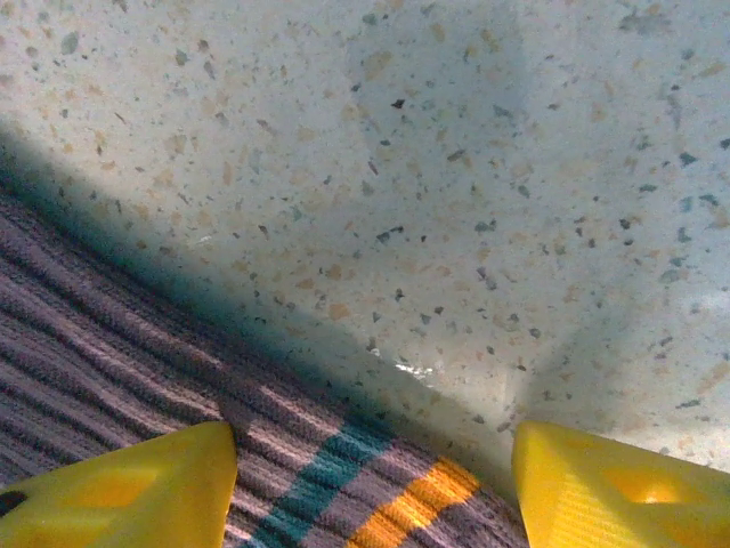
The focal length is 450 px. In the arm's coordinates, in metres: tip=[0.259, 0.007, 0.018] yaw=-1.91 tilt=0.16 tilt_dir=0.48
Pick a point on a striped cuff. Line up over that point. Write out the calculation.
Striped cuff: at (376, 502)
Going straight down, the gripper lands at: (374, 440)
Offset right in the picture ≈ 0.000 m
Offset up in the picture ≈ -0.018 m
Picture right, in the arm's axes = (cos(yaw), sin(yaw)) = (cos(-1.91), sin(-1.91)) = (-0.333, -0.943)
Picture up, in the arm's axes = (-sin(yaw), cos(yaw)) = (0.943, -0.333)
Move = offset right × picture right + offset up × picture up = 0.000 × (-0.333, -0.943) + (-0.018) × (0.943, -0.333) = (-0.017, 0.006) m
New position = tip + move = (0.259, 0.007) + (-0.017, 0.006) = (0.242, 0.013) m
Length of the move = √((-0.017)² + 0.006²) = 0.018 m
Lined up before the move (within 0.02 m)? 0.018 < 0.02, so yes
